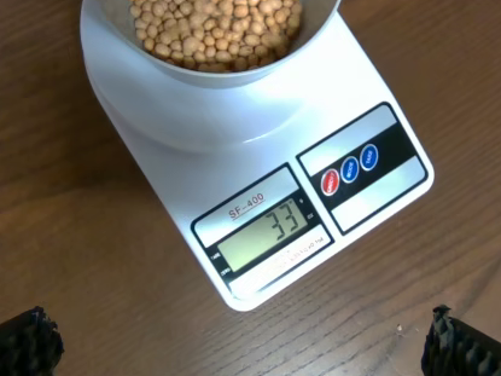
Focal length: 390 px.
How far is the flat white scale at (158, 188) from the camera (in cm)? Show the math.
True size ≈ 15.1 cm
Edge pixels: (137, 164), (353, 35)
Size in the image = √((353 - 137)² + (164 - 35)²) = 252 px
Depth = focal length · true size / size in the image = 390 · 15.1 / 252 = 23.4 cm
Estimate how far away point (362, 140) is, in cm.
23.5
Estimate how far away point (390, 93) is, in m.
0.24
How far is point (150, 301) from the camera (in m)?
0.23
